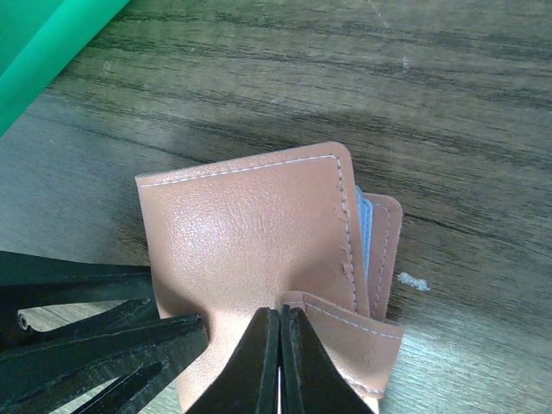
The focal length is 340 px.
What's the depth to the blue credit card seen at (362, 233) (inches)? 3.7 inches or so.
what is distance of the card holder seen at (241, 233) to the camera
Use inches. Roughly 4.0 inches.
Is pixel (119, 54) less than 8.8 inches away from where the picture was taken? yes
